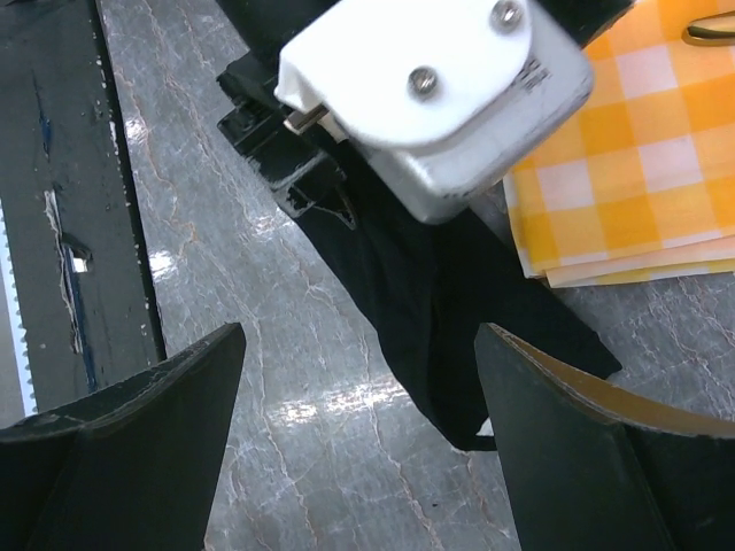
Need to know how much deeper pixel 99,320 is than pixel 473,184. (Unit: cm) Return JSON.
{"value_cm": 24.2}
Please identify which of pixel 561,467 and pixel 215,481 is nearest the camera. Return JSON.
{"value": "pixel 561,467"}
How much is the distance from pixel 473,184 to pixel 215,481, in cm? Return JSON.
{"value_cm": 10.2}
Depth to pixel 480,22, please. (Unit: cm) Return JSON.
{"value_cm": 7.9}
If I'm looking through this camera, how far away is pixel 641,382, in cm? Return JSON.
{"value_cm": 23.4}
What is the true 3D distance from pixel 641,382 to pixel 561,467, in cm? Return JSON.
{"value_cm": 18.1}
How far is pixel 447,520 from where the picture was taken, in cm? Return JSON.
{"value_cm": 25.7}
